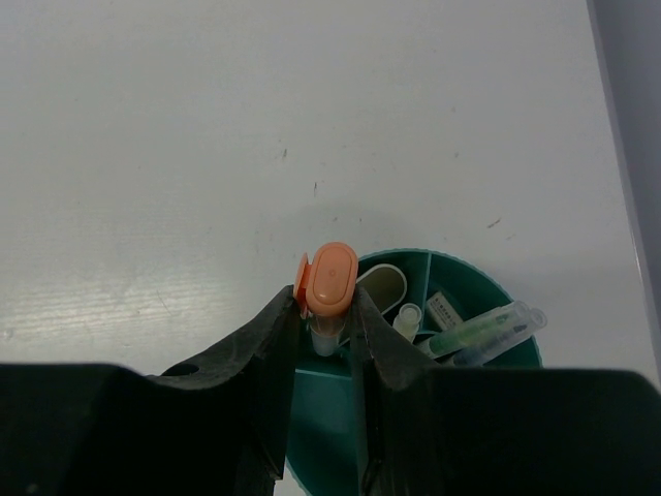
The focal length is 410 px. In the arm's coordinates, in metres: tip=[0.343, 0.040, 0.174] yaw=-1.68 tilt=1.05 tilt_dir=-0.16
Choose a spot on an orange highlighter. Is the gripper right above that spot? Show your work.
Orange highlighter: at (324, 286)
Spot straight below the gripper: (323, 297)
Error right in the picture ≈ -0.001 m
Error up in the picture ≈ 0.001 m
Picture right, in the arm's axes = (cos(yaw), sin(yaw)) = (cos(-1.68), sin(-1.68)) = (-0.109, -0.994)
Picture up, in the arm's axes = (-sin(yaw), cos(yaw)) = (0.994, -0.109)
Move = error right * picture right + error up * picture up = -0.001 * (-0.109, -0.994) + 0.001 * (0.994, -0.109) = (0.001, 0.001) m
New position = tip + move = (0.343, 0.040) + (0.001, 0.001) = (0.344, 0.041) m
Distance to move = sqrt(0.001^2 + 0.001^2) = 0.001 m
Lined up (within 0.02 m)? 0.001 < 0.02, so yes
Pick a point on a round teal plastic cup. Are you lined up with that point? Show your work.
Round teal plastic cup: at (322, 462)
Spot straight below the gripper: (323, 297)
Error right in the picture ≈ 0.004 m
Error up in the picture ≈ -0.093 m
Picture right, in the arm's axes = (cos(yaw), sin(yaw)) = (cos(-1.68), sin(-1.68)) = (-0.109, -0.994)
Picture up, in the arm's axes = (-sin(yaw), cos(yaw)) = (0.994, -0.109)
Move = error right * picture right + error up * picture up = 0.004 * (-0.109, -0.994) + (-0.093) * (0.994, -0.109) = (-0.093, 0.006) m
New position = tip + move = (0.343, 0.040) + (-0.093, 0.006) = (0.250, 0.046) m
Distance to move = sqrt((-0.093)^2 + 0.006^2) = 0.093 m
Lined up (within 0.02 m)? 0.093 >= 0.02, so no
